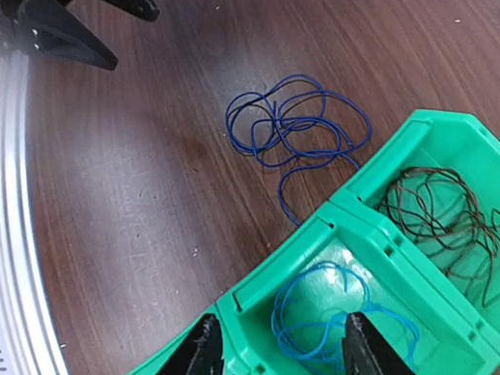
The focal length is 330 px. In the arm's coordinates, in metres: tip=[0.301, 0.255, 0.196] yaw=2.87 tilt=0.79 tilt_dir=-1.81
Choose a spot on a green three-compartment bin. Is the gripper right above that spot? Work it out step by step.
Green three-compartment bin: pixel (467, 336)
Spot straight below the gripper: (289, 298)
Gap right in the image ≈ 0.120 m
Gap up in the image ≈ -0.034 m
Image right, in the arm's axes = (cos(yaw), sin(yaw)) = (cos(2.87), sin(2.87)) = (-0.963, 0.268)
Image up, in the arm's axes = (-sin(yaw), cos(yaw)) = (-0.268, -0.963)
Move = gap right · image right + gap up · image up = 0.120 · (-0.963, 0.268) + (-0.034) · (-0.268, -0.963) = (-0.106, 0.065) m
Goal = tip + move = (0.301, 0.255) + (-0.106, 0.065) = (0.195, 0.320) m
Distance to move = √((-0.106)² + 0.065²) = 0.124 m
Lined up (within 0.02 m)? 0.124 ≥ 0.02, so no
